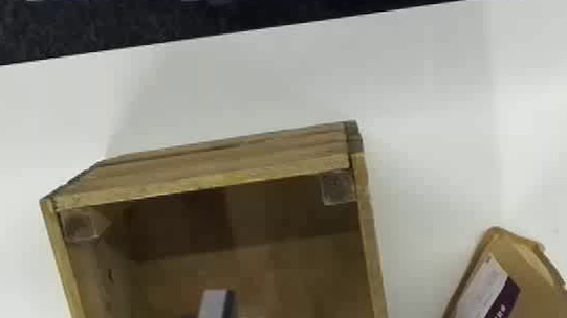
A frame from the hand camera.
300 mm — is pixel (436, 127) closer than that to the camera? No.
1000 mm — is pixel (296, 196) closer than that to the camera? Yes.
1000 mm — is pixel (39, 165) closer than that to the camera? Yes.
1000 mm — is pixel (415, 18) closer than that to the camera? Yes.
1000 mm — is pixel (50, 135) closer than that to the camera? Yes.
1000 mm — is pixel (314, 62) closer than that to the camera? Yes.
